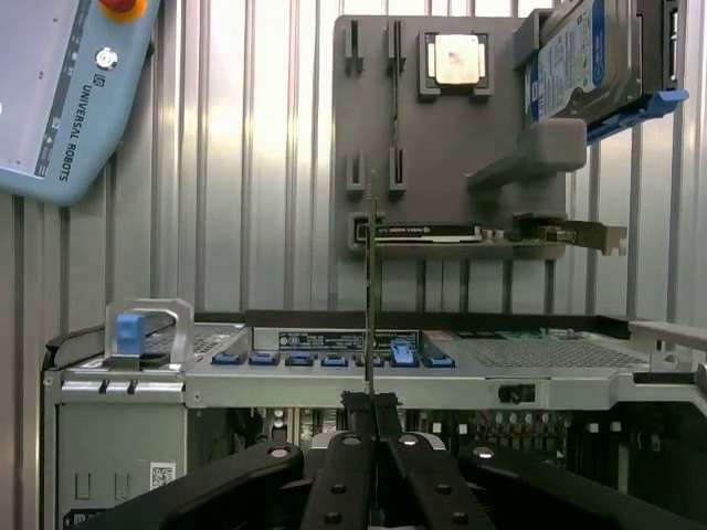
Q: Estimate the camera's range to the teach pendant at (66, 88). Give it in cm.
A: approx. 35.0 cm
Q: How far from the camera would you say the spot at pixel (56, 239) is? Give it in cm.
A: approx. 38.0 cm
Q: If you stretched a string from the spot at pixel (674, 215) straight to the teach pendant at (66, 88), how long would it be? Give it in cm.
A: approx. 54.8 cm
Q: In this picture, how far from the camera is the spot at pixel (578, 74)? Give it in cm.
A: approx. 29.9 cm
